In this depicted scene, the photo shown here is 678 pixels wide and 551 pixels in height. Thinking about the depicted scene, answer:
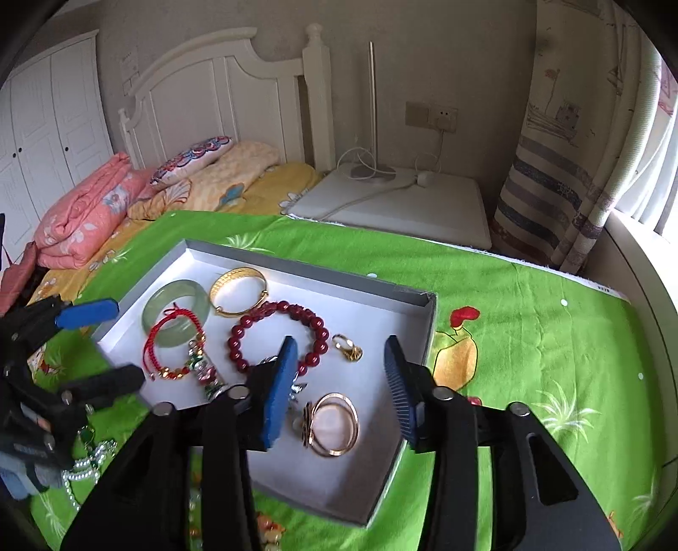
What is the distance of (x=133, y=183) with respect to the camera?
854 millimetres

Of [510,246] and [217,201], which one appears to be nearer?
[510,246]

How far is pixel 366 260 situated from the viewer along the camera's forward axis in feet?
0.903

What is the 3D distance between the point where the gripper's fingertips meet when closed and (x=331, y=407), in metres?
0.061

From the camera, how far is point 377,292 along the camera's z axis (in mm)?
215

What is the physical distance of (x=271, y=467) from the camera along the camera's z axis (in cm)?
13.3

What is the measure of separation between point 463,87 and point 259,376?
928 millimetres

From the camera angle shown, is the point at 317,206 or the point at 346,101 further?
the point at 346,101

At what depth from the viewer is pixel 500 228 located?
568 millimetres

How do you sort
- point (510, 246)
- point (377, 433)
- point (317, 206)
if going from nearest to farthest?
point (377, 433) < point (510, 246) < point (317, 206)

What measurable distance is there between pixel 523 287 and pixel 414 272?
0.411 feet

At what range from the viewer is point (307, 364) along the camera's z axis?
0.183 meters

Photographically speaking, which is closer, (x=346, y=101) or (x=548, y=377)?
(x=548, y=377)

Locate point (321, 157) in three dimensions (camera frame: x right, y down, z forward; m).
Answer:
(-0.073, -0.463, 0.903)

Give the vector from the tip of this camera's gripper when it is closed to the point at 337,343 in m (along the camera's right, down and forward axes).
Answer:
(-0.003, 0.013, 0.070)

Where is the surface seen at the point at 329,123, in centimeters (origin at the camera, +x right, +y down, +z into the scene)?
(-4.2, -55.7, 80.5)

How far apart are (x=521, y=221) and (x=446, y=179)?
1.129ft

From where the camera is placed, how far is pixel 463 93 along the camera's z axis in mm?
611

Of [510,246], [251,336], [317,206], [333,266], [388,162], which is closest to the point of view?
[251,336]

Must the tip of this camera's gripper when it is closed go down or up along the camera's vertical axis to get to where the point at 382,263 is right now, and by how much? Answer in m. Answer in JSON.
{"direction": "up", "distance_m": 0.054}

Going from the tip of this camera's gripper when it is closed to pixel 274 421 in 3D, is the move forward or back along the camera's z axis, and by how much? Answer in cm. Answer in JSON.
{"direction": "back", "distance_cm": 5.8}

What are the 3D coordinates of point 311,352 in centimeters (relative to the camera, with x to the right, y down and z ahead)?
(-2.2, 5.2, 18.6)

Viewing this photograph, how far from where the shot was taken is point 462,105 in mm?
642

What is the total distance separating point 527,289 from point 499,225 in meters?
0.427

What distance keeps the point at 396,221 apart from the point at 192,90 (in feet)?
3.737

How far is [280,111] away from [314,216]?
54.8cm

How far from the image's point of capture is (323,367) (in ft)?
0.612
